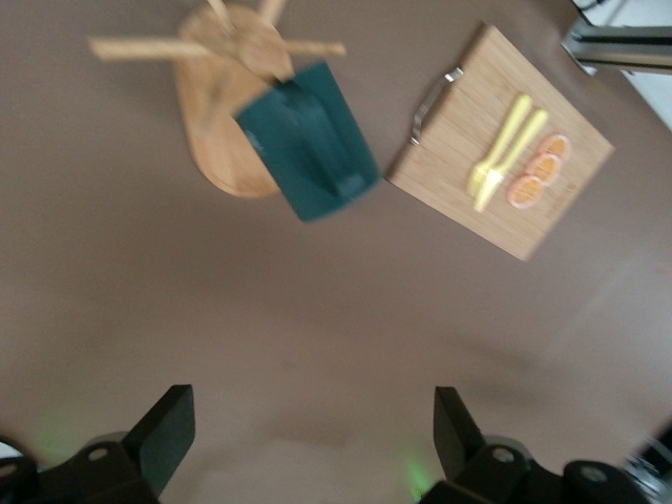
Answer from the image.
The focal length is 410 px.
Input: Check whether point (97,82) lies at a greater depth than point (572,269). (yes/no)
Output: No.
Input: Say the depth of point (313,396). No need to be exact.
Output: Maybe 30 in.
Input: In this photo, does point (369,242) lie less than 10 in from the point the shot was taken from? (yes/no)
Output: No.
Input: How far back from the lens is point (502,180)? No need to be exact.
Output: Somewhere near 25 in.
Input: Range to point (626,201)? No need to be exact.
Output: Approximately 30 in.
Input: Measure point (626,201) to point (369,242), straight line. No need to be exact.
Output: It comes to 21 in.
Input: So how far away from us is point (227,414) in this picture? No need to be exact.
Output: It's about 28 in away.
Input: Using depth, how far is point (97,82) from point (572,269)? No need to be exact.
Output: My estimate is 34 in.
